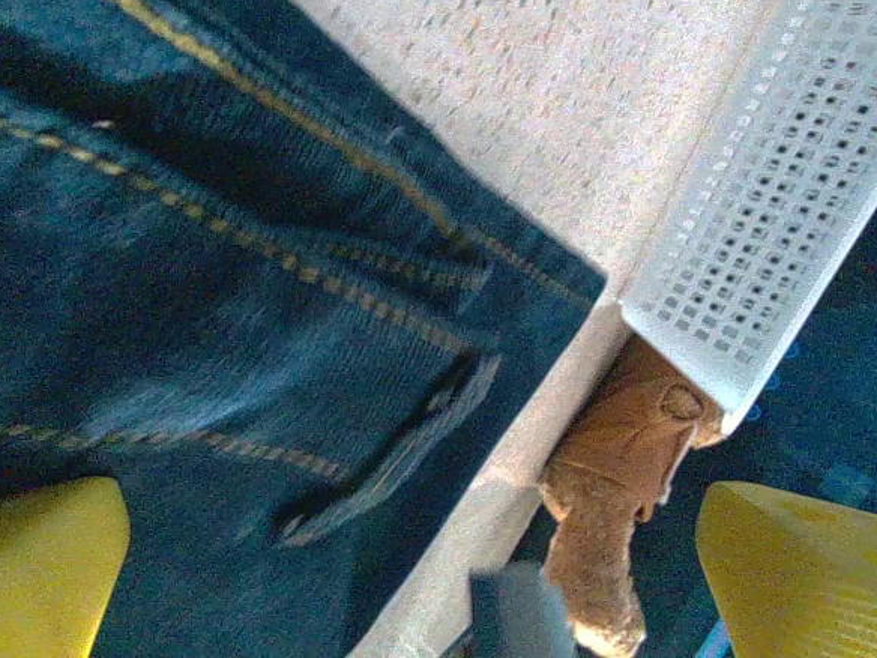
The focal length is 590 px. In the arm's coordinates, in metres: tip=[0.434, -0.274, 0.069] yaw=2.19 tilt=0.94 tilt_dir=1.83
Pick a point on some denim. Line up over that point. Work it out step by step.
Denim: pixel (216, 283)
Going straight down, the gripper lands at: (266, 403)
Offset right in the picture ~ 0.000 m
Offset up in the picture ~ 0.029 m
Picture right, in the arm's axes = (cos(yaw), sin(yaw)) = (cos(2.19), sin(2.19)) = (-0.580, 0.814)
Picture up, in the arm's axes = (-sin(yaw), cos(yaw)) = (-0.814, -0.580)
Move = offset right * picture right + offset up * picture up = 0.000 * (-0.580, 0.814) + 0.029 * (-0.814, -0.580) = (-0.024, -0.017) m
Goal = tip + move = (0.434, -0.274) + (-0.024, -0.017) = (0.410, -0.291) m
Length of the move = sqrt((-0.024)**2 + (-0.017)**2) = 0.029 m
Lined up already (within 0.02 m)? 0.029 >= 0.02, so no
